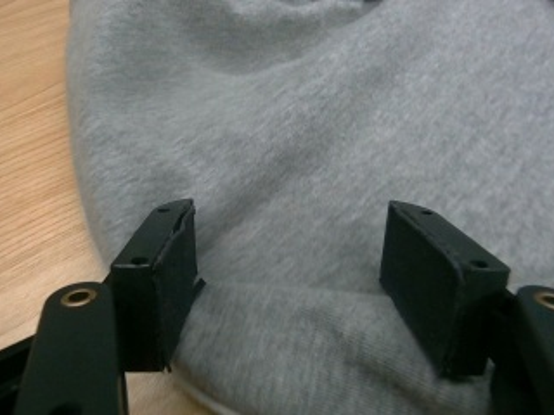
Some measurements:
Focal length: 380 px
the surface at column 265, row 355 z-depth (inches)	3
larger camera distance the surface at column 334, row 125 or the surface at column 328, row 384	surface at column 334, row 125
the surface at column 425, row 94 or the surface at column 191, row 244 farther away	surface at column 425, row 94
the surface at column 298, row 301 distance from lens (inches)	3
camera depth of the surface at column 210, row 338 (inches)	3
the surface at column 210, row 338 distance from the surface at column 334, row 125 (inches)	3
